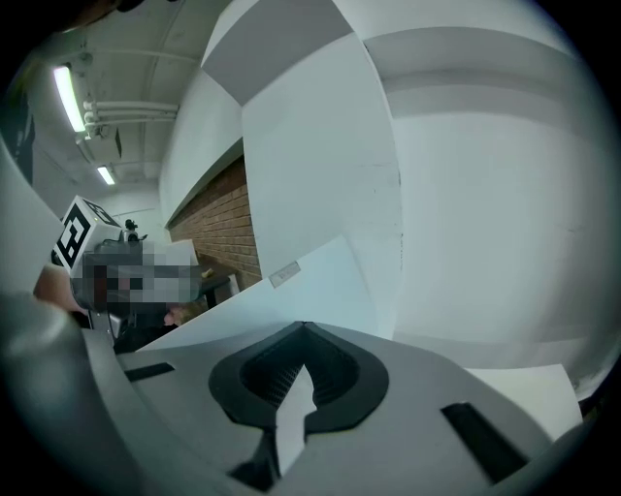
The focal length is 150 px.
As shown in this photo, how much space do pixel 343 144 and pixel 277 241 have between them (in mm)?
279

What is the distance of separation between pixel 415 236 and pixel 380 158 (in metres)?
0.139

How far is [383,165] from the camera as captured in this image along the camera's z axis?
0.202 metres

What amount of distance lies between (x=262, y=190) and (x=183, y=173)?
4.289 feet

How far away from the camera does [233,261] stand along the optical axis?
3.385ft

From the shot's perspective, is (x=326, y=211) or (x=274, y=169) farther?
(x=274, y=169)

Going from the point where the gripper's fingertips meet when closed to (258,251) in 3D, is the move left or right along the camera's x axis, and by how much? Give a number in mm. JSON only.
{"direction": "left", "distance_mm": 158}

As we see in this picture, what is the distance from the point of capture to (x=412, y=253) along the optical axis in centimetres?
21.3

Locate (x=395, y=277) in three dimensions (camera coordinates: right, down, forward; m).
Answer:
(0.151, 0.050, 0.233)

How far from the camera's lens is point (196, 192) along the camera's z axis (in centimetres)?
106.5

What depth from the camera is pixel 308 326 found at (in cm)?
10.0

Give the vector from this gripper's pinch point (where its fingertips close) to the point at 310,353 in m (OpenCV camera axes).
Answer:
(0.008, 0.024, -0.012)

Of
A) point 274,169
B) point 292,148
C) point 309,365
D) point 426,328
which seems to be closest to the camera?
point 309,365

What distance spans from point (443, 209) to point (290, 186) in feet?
0.986

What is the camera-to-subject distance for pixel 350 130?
21.4cm

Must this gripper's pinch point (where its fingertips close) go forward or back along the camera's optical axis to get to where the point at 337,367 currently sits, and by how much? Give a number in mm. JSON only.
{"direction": "back", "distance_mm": 35}

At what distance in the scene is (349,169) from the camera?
236 mm

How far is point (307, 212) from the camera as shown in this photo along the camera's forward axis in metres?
0.314

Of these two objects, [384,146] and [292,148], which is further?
[292,148]

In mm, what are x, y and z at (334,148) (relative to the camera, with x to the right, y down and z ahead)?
(47, -188, 241)

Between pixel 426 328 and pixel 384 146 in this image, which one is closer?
pixel 384 146

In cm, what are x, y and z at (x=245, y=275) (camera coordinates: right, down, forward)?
(-44.9, 18.6, 97.7)

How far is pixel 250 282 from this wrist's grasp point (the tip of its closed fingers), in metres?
0.942

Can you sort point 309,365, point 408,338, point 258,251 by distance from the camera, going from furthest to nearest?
point 258,251, point 408,338, point 309,365

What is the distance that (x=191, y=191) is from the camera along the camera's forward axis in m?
0.994

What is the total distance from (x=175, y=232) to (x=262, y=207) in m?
3.648

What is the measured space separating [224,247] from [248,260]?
349 mm
